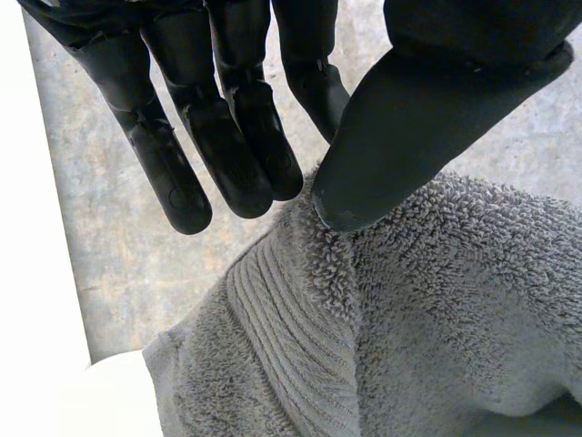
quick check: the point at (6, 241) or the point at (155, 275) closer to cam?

The point at (6, 241).

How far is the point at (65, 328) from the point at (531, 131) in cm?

99.7 cm.

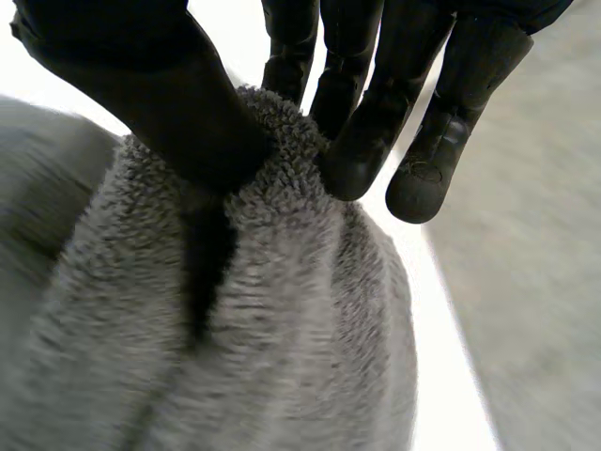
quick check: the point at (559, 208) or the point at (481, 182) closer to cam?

The point at (559, 208).

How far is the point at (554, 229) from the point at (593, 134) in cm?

16.9 cm.

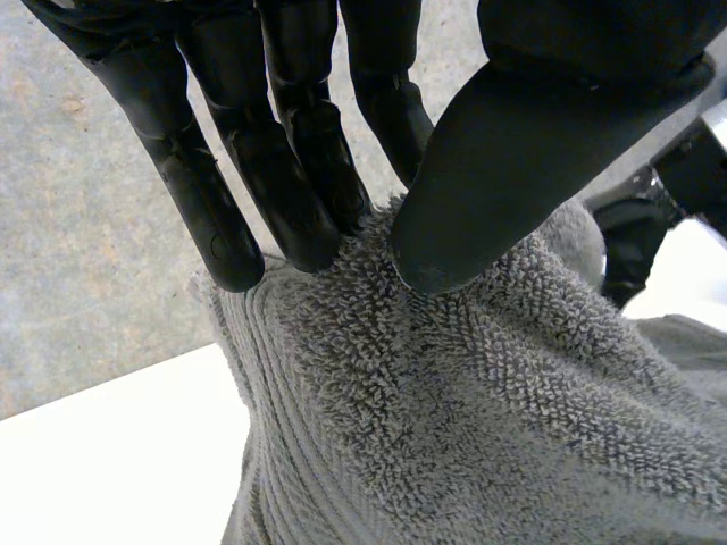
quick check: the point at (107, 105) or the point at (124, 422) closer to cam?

The point at (124, 422).

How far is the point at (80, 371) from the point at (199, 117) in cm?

44.2 cm.

